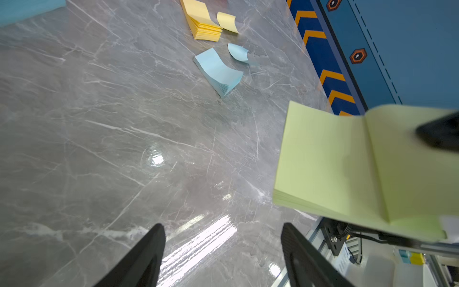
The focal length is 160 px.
<question>Which way should you move, and how far in each direction, so you point directly at the curled yellow page located at (225,19)?</question>
<answer>right 0.3 cm, up 15.1 cm</answer>
<question>What forward distance along the gripper's pointing direction separates the fingertips from the curled yellow page located at (225,19)?</question>
<answer>35.8 cm</answer>
